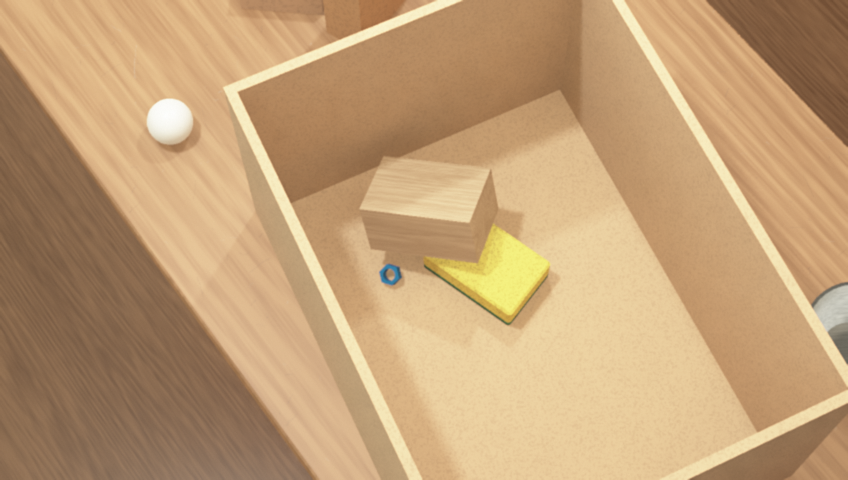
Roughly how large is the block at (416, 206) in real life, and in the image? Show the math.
Physical span ≈ 10.9 cm
Edges: (363, 200), (494, 216)
Apparent span = √((494 - 363)² + (216 - 200)²) = 132 px
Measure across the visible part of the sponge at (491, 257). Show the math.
Physical span ≈ 6.2 cm
Edges: (465, 295), (508, 234)
Apparent span = √((508 - 465)² + (295 - 234)²) = 75 px
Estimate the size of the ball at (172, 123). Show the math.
Physical span ≈ 3.8 cm
Edges: (154, 105), (186, 137)
Apparent span = √((186 - 154)² + (137 - 105)²) = 45 px
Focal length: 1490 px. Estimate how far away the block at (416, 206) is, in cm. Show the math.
Distance from the camera = focal length · physical span / apparent span = 1490 · 10.9 / 132 = 123.0 cm
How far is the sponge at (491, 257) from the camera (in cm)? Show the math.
Distance from the camera = focal length · physical span / apparent span = 1490 · 6.2 / 75 = 123.2 cm
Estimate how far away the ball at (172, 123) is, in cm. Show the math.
Distance from the camera = focal length · physical span / apparent span = 1490 · 3.8 / 45 = 125.8 cm
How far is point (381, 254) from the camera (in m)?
1.272
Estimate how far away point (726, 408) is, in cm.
121.7
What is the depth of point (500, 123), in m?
1.321
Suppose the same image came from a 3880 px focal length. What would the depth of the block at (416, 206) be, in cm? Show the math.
Distance from the camera = focal length · physical span / apparent span = 3880 · 10.9 / 132 = 320.4 cm
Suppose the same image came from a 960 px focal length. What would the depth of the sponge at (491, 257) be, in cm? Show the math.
Distance from the camera = focal length · physical span / apparent span = 960 · 6.2 / 75 = 79.4 cm
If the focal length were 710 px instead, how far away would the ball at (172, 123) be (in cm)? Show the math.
Distance from the camera = focal length · physical span / apparent span = 710 · 3.8 / 45 = 60.0 cm
